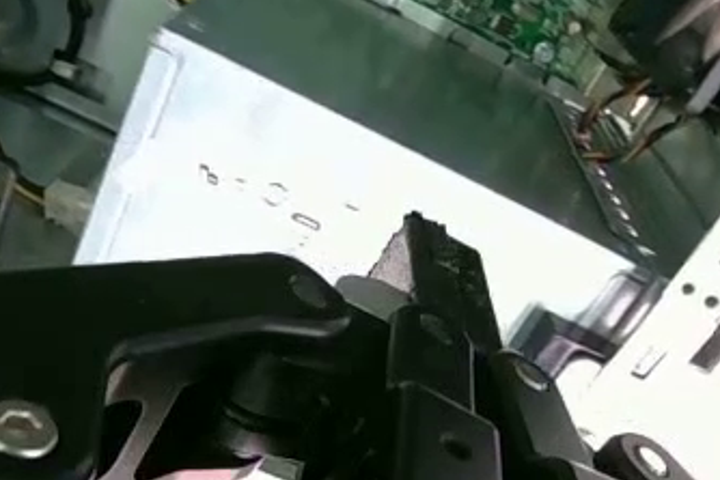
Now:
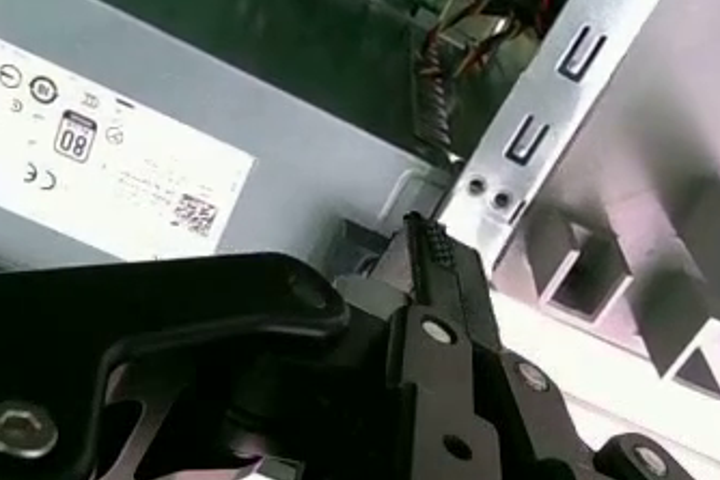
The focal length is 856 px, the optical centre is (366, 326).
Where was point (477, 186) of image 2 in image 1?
[689, 289]
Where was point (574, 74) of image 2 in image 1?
out of view
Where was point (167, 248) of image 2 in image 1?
hidden
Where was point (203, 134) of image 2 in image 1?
hidden
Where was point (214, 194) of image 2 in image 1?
hidden
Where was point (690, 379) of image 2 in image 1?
out of view
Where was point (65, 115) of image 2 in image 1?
[293, 217]
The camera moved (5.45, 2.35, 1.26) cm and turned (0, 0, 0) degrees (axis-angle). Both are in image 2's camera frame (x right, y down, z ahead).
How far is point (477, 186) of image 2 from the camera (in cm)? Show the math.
Same point in image 1: (689, 289)
Lens distortion: small
Without the rotation = (689, 289) rotated by (0, 0, 0) degrees = (689, 289)
Parallax in x = 689 - 477 = 212 px
Pixels from centre = 689 - 366 = 323 px
Depth = (focal length * move right - pixels from centre * move ahead) / parallax = (856 * 5.45 - 323 * 1.26) / 212 = (4665.2 - 406.98) / 212 = 4258.22 / 212 = 20.1 cm
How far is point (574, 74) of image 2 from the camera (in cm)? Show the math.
Same point in image 1: out of view, so can't triangulate
Depth: about 18.3 cm
